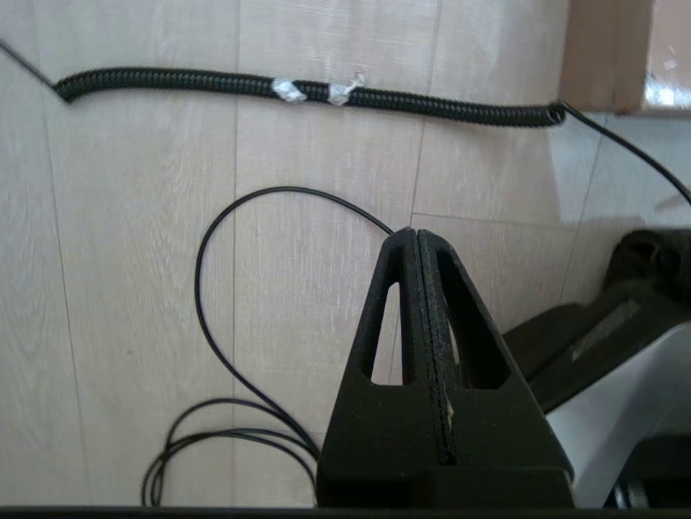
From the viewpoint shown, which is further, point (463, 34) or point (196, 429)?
point (196, 429)

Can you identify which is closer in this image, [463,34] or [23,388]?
[463,34]

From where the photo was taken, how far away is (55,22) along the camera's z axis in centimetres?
52.2

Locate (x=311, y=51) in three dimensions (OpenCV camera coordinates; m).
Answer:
(-0.036, -0.223, 0.507)

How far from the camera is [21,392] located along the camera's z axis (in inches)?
27.61

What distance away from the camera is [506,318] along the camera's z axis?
59.4 cm

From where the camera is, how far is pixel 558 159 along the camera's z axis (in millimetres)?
524

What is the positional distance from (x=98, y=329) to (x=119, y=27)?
38.3cm

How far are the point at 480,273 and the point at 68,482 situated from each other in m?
0.712

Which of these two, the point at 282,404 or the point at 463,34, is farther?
the point at 282,404

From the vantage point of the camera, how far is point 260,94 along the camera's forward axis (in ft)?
1.696

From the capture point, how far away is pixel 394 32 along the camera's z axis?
1.615ft

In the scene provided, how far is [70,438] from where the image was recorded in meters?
0.723

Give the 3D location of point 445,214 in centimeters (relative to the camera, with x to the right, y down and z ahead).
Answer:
(12.1, -5.4, 55.7)

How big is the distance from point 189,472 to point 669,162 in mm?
785

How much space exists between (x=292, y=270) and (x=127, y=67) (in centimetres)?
29.1

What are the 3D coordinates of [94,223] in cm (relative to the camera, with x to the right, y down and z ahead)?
(-31.2, -4.5, 60.1)

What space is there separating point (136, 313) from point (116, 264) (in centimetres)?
7.2

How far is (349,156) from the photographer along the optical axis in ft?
1.784

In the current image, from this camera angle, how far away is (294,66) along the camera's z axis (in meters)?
0.515

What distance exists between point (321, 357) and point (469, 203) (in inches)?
11.21
